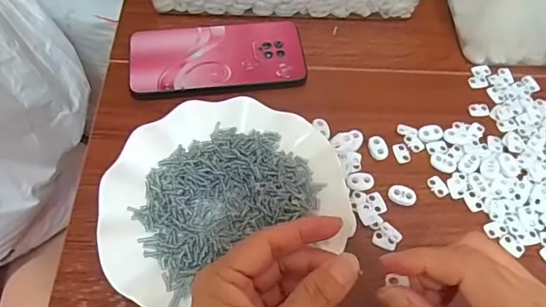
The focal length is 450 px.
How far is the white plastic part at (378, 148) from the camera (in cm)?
39.5
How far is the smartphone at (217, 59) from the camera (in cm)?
42.9
